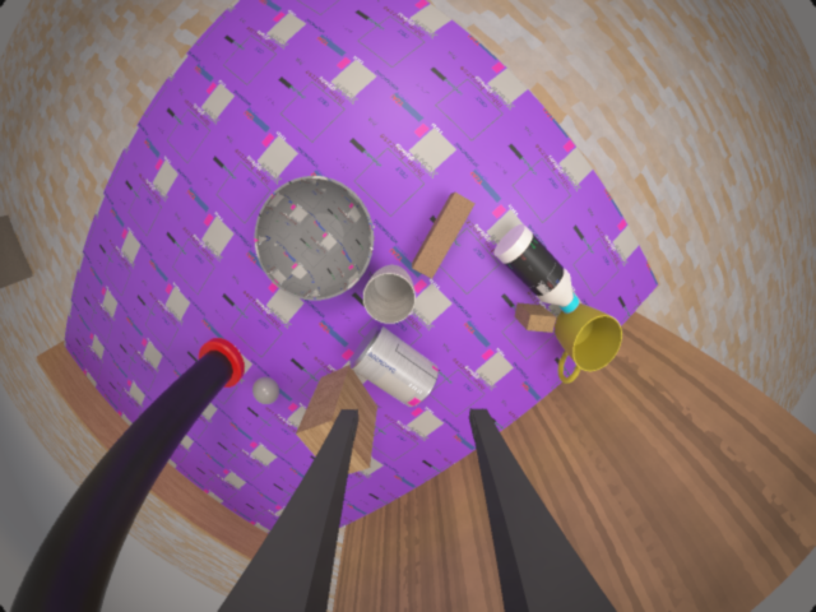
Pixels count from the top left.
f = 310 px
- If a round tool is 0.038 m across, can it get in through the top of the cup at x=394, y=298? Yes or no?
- Yes
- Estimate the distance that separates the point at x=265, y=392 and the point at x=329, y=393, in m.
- 0.122 m
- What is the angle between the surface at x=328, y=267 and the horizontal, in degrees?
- 33°
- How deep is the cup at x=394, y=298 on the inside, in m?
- 0.078 m
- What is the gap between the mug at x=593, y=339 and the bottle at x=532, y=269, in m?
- 0.009 m
